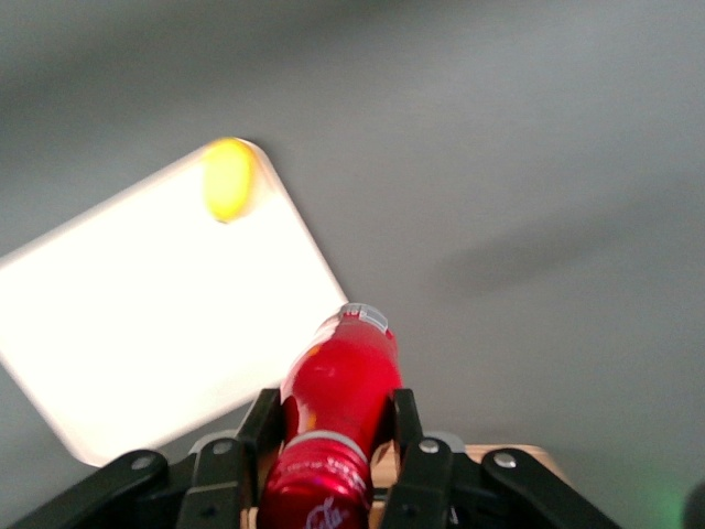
dist the coke bottle @ (x=336, y=392) to the point at (x=243, y=163) (millimeters): 322
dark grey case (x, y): dark grey case not found
tray pixel: (x=142, y=309)
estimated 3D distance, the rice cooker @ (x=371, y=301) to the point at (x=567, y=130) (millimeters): rice cooker not visible
true distance the point at (x=396, y=239) to the point at (x=199, y=326) (millimeters): 243
depth at the point at (x=378, y=214) (millimeters): 465
